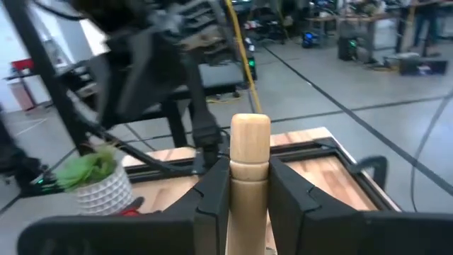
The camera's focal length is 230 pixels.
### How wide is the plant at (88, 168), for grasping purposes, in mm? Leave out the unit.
74

